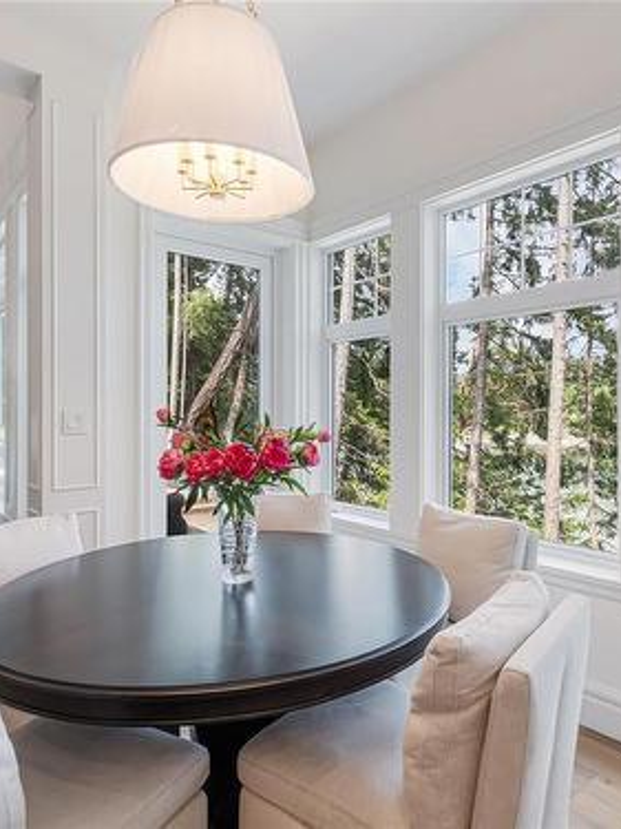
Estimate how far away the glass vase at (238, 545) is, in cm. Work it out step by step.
Endpoints: (236, 516), (239, 584)
True span ≈ 19.6 cm
Apparent span = √((239 - 236)² + (584 - 516)²) = 68 px
Focal length ≈ 580 px
Depth = focal length × true span / apparent span = 580 × 19.6 / 68 = 167.2 cm
